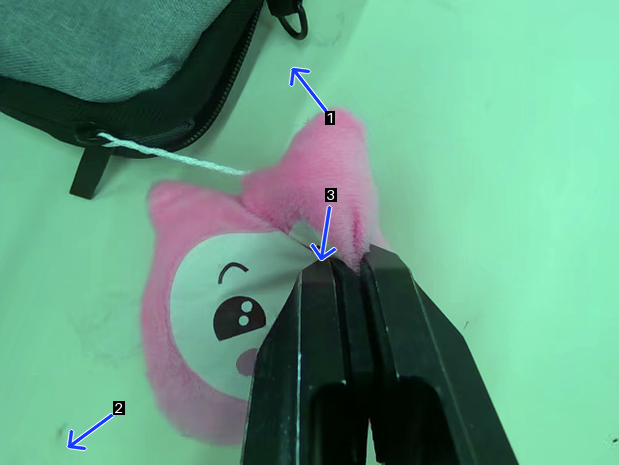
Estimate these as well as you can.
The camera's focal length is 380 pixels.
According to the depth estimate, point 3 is 9.2 cm from the camera.
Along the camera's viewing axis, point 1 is 16.5 cm out.
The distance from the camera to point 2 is 13.8 cm.
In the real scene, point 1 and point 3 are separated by 10.6 cm, point to point.
